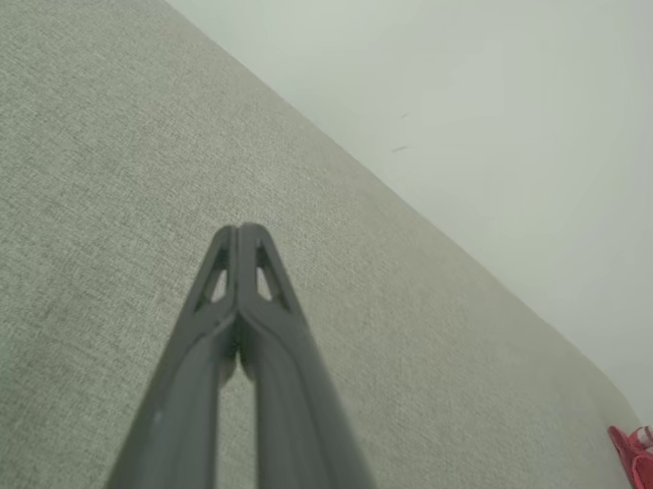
Input: Please report how much more distance separates the camera from the surface at <84, 99> than from the surface at <29, 229>. Give it in millimetres. Tell me briefly.
Output: by 55 mm
Input: Please report how much more distance separates the camera from the surface at <418, 261> than from the surface at <392, 447>. Give it in millimetres. Tell me briefly.
Output: by 157 mm
Input: Please report how much more distance separates the camera from the surface at <600, 11> than from the surface at <2, 470>. Give it in millimetres. Tell me briefly.
Output: by 448 mm
